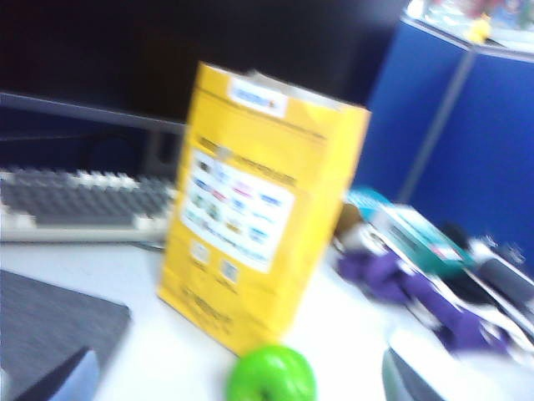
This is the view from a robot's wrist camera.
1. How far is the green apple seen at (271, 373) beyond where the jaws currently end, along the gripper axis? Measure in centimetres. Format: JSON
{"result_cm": 13.9}
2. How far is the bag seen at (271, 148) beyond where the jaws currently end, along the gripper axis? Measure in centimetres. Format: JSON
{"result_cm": 24.8}
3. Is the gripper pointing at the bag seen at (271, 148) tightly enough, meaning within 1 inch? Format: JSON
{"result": false}
